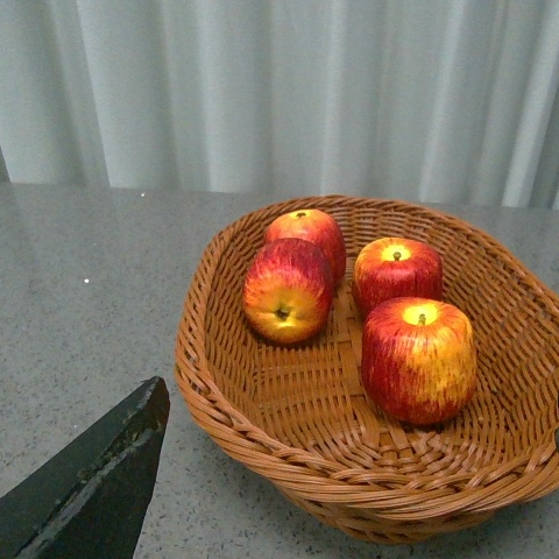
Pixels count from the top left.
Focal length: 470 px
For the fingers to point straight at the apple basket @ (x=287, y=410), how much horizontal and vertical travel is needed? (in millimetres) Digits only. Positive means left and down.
(+25, +139)

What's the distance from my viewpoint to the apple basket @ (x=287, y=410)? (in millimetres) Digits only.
284

